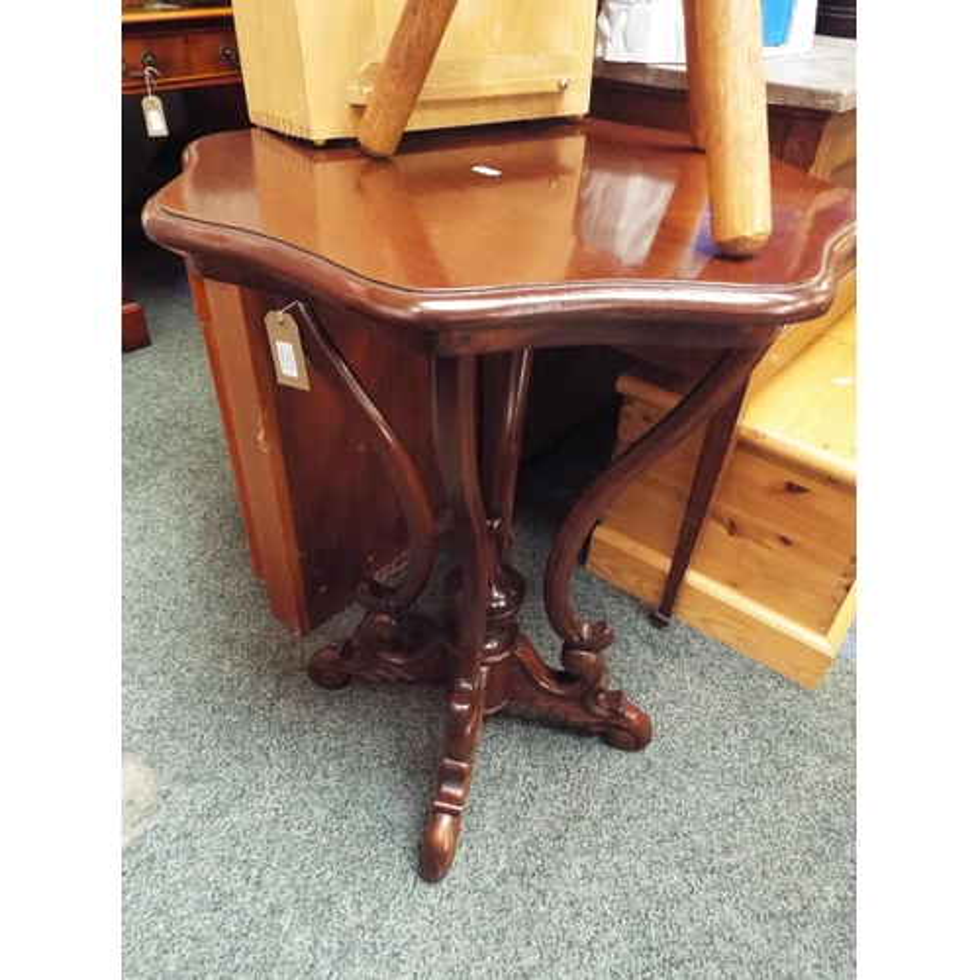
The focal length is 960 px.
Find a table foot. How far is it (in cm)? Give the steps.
Location: (453, 775)
Endpoints: (432, 881), (481, 669)
Span in pixels = sqrt((481 - 432)**2 + (881 - 669)**2) = 218 px
Actual span ~ 28.1 cm
Depth = focal length * actual span / span in pixels = 960 * 28.1 / 218 = 123.7 cm
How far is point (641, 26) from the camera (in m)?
1.300
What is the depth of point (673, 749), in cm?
139.3
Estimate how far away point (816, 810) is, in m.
1.326
